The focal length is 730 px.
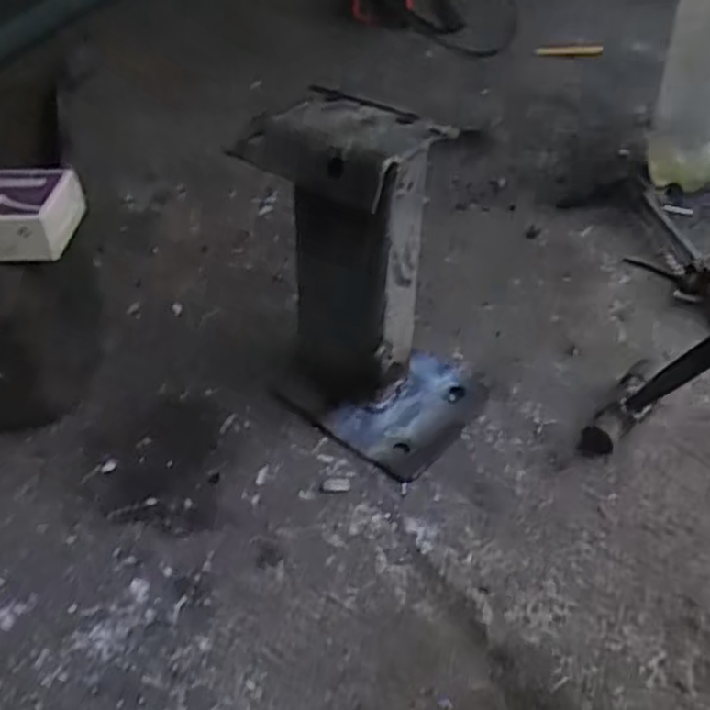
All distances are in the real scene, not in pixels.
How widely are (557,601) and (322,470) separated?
0.210m

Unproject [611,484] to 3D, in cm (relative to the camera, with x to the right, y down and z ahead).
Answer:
(21.4, 10.8, 60.9)

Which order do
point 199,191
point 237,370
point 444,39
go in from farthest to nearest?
point 444,39, point 199,191, point 237,370

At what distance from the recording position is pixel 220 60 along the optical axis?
45.28 inches

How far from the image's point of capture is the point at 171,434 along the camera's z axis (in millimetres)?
638

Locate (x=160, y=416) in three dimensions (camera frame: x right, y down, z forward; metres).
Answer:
(-0.172, 0.055, 0.650)

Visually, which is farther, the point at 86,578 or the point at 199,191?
the point at 199,191

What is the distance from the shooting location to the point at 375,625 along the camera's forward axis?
0.518m

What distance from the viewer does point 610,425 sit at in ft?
2.001

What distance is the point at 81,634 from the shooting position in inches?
20.22

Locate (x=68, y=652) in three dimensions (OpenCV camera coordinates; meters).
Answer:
(-0.197, 0.205, 0.503)

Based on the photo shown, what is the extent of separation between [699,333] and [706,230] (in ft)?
0.616

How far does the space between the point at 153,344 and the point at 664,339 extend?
506 mm

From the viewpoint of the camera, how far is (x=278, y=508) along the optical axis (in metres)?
0.586

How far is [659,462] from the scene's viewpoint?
0.626m

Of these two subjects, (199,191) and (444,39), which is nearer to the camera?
(199,191)

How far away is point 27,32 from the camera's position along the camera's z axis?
1071mm

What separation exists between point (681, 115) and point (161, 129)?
2.445ft

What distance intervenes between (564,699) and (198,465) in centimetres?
33.1

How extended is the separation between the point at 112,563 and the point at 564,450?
38.2 cm

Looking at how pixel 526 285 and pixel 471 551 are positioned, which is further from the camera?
pixel 526 285

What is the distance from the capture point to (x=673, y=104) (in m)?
1.021

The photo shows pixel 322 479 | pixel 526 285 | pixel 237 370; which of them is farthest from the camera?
pixel 526 285
